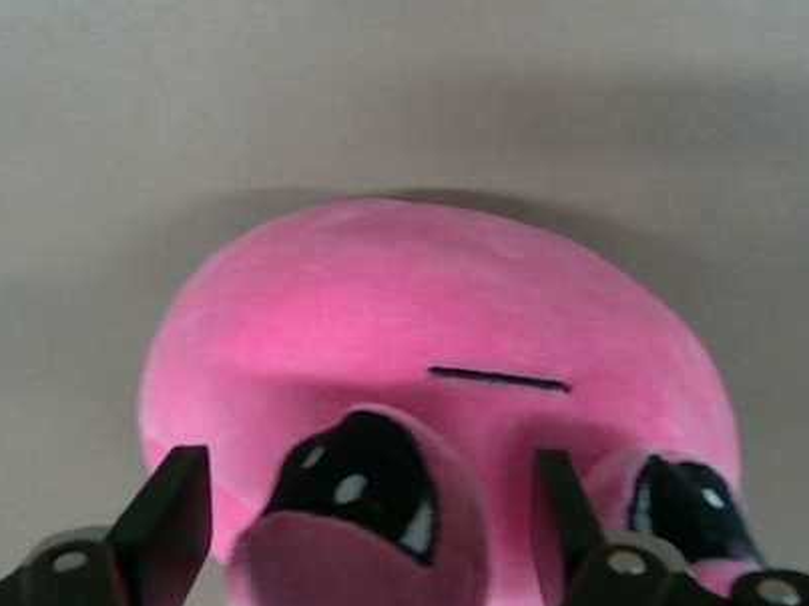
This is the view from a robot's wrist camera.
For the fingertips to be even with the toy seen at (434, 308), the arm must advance 2.9 cm.
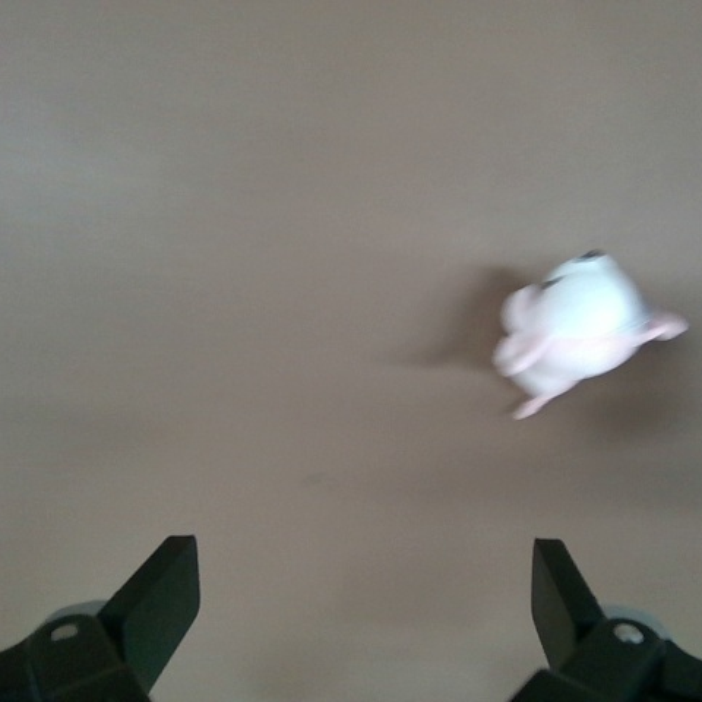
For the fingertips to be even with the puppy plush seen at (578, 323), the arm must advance 33.7 cm.
